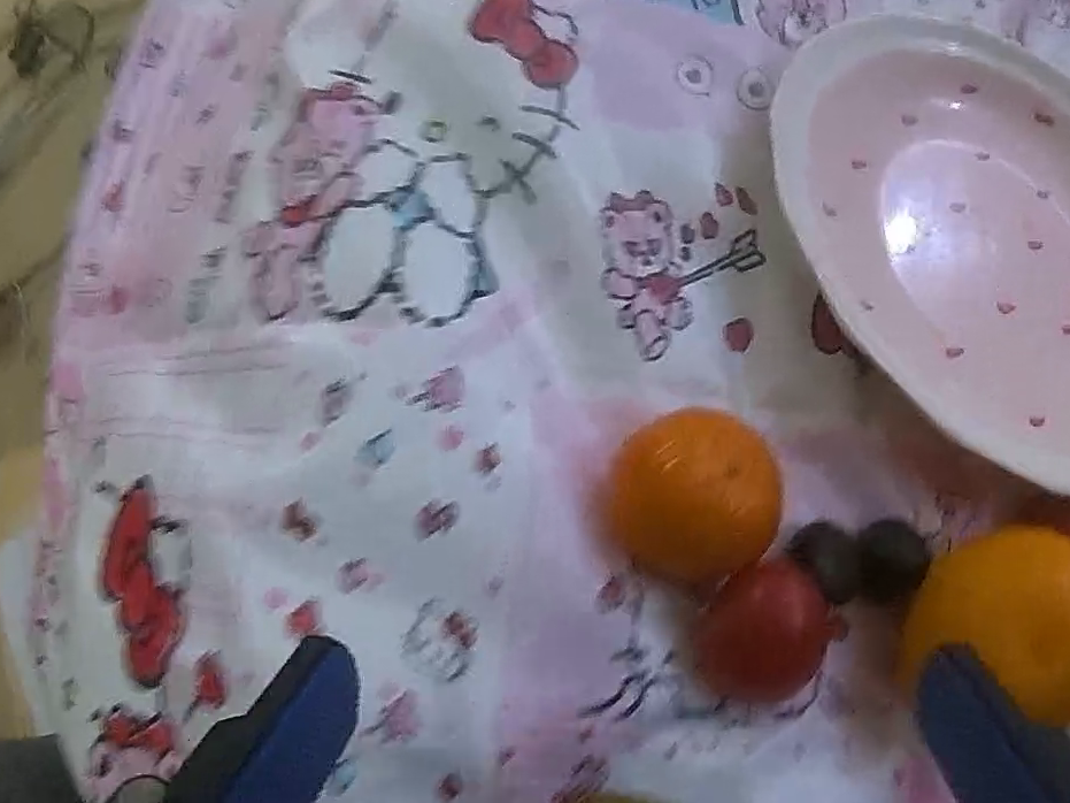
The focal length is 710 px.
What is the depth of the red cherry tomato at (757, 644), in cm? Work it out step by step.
Actual size: about 3.7 cm
Opposite edges: (719, 694), (811, 575)
Size in pixels = sqrt((811 - 719)^2 + (694 - 575)^2) = 150 px
Depth = focal length * actual size / size in pixels = 710 * 3.7 / 150 = 17.5 cm
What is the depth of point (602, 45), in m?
0.214
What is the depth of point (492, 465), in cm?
17.5
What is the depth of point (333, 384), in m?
0.171
